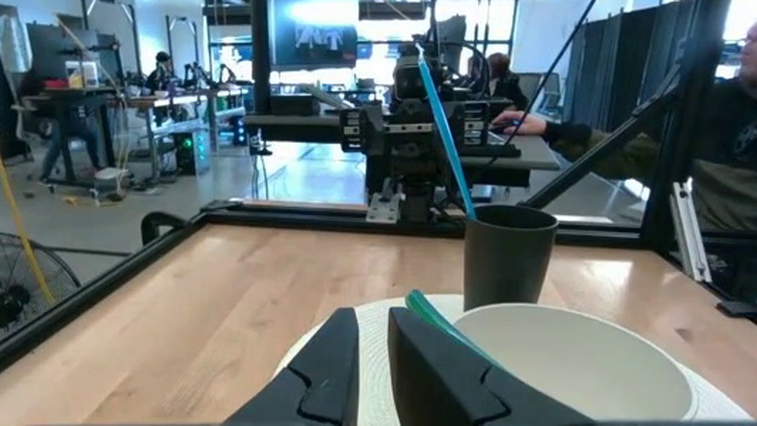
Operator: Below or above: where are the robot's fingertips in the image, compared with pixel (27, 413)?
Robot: above
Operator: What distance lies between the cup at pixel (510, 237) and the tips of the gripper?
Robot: 30cm
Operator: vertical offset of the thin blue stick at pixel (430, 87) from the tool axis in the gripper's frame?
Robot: up 4cm
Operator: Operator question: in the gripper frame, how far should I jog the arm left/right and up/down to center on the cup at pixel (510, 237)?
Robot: right 14cm / down 7cm
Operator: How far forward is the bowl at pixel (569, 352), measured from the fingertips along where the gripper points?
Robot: 20cm
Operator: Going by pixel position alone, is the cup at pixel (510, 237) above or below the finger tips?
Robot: above
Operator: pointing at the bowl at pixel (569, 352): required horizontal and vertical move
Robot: right 18cm / down 14cm
